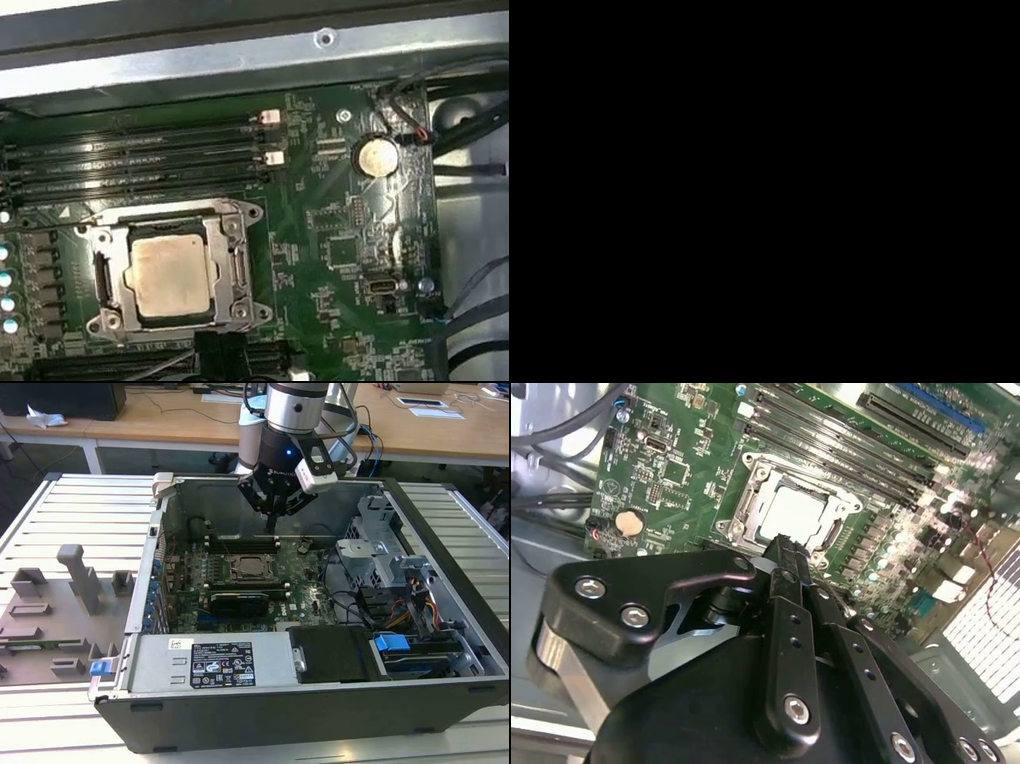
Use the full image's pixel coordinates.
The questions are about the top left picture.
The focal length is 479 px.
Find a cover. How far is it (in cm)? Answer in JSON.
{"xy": [229, 273], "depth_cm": 25.1}
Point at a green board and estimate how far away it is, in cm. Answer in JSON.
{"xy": [335, 224], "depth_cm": 25.3}
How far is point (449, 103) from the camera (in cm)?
26.1
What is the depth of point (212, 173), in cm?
25.4
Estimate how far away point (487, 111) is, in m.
0.256
